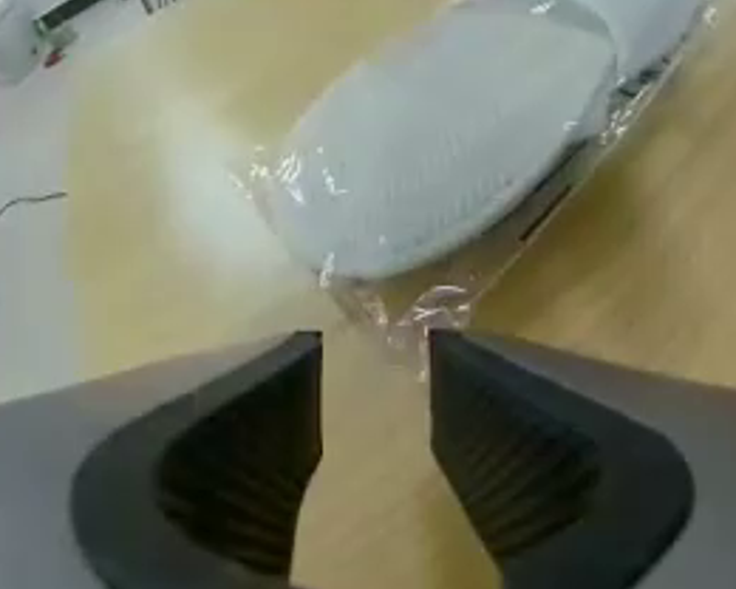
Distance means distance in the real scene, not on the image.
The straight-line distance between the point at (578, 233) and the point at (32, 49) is 123.6 inches.
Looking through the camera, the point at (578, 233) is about 6.2 inches away.
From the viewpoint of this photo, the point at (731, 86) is 6.2 inches away.
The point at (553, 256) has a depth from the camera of 6.2 inches.
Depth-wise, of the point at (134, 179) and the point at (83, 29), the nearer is the point at (134, 179).
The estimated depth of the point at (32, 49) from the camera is 76.8 inches.
